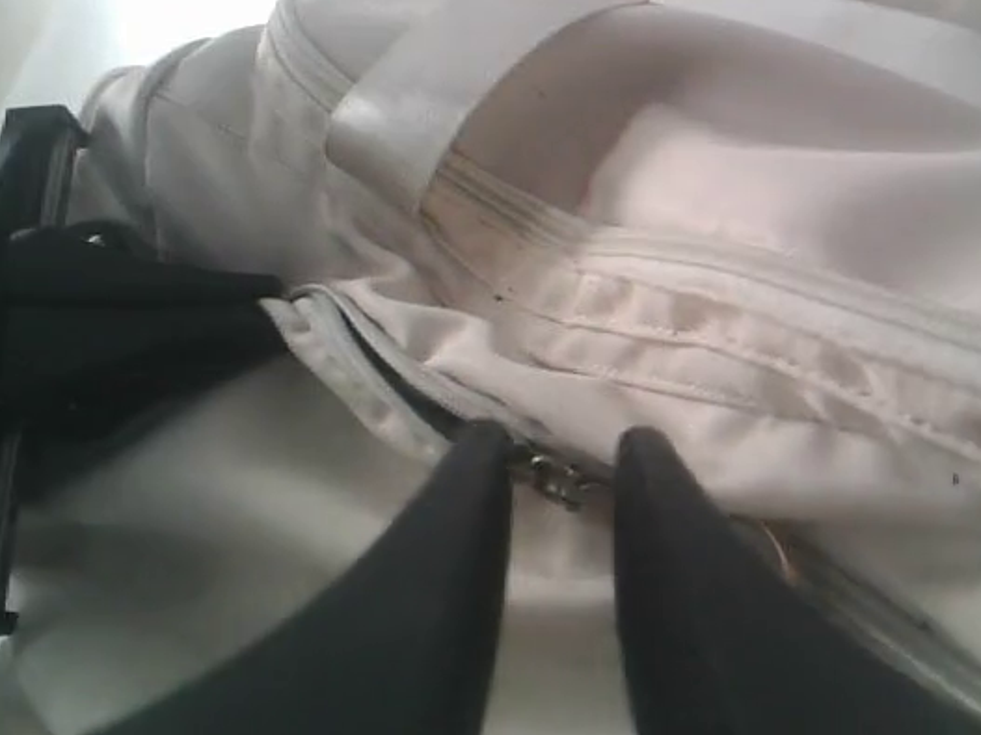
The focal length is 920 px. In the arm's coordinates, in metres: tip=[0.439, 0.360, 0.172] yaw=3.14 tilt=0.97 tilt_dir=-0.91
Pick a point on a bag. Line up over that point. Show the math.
Bag: pixel (559, 205)
Going straight down, the gripper lands at: (973, 551)
Offset right in the image ≈ -0.077 m
Offset up in the image ≈ 0.092 m
Image right, in the arm's axes = (cos(yaw), sin(yaw)) = (cos(3.14), sin(3.14)) = (-1.000, 0.002)
Image up, in the arm's axes = (-sin(yaw), cos(yaw)) = (-0.002, -1.000)
Move = offset right × image right + offset up × image up = -0.077 × (-1.000, 0.002) + 0.092 × (-0.002, -1.000) = (0.077, -0.092) m
Goal = tip + move = (0.439, 0.360) + (0.077, -0.092) = (0.516, 0.268) m
Length of the move = √(0.077² + (-0.092)²) = 0.120 m
Already lined up (within 0.02 m)? 0.120 ≥ 0.02, so no
